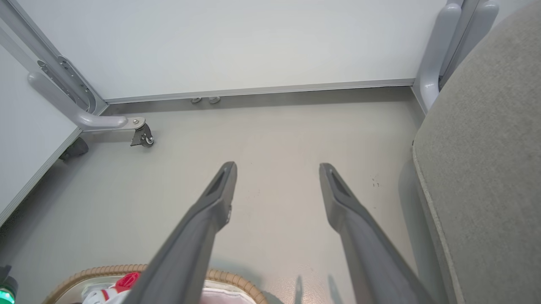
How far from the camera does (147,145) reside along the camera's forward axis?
24.33 inches

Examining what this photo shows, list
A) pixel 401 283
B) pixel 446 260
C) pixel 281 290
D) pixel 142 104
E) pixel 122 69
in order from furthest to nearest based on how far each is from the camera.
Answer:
pixel 142 104 → pixel 122 69 → pixel 281 290 → pixel 446 260 → pixel 401 283

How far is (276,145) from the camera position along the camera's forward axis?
1.812 ft

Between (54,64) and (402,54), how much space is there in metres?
0.950

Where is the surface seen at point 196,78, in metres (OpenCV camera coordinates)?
(-0.211, -0.252, 0.589)

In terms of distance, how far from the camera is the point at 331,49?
0.474 m

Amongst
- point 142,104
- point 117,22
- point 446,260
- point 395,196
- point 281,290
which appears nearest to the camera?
point 446,260

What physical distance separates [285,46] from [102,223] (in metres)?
0.610

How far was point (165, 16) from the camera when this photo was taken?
46.6 centimetres

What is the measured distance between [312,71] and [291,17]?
13.2cm

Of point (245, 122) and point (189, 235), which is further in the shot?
point (245, 122)

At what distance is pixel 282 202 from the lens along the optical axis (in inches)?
17.48

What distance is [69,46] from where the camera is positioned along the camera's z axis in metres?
0.557

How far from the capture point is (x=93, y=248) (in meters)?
0.450

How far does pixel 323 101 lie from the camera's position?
629mm

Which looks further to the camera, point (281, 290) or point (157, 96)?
point (157, 96)

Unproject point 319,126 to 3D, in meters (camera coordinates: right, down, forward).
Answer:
(0.133, -0.113, 0.569)

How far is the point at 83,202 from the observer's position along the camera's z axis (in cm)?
54.0

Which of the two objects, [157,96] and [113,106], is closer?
[157,96]

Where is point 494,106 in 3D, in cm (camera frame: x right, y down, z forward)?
(20.1, -5.4, 17.5)

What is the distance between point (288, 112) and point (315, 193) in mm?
288

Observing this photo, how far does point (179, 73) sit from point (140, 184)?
1.070 ft

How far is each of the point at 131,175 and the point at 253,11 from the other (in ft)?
1.707
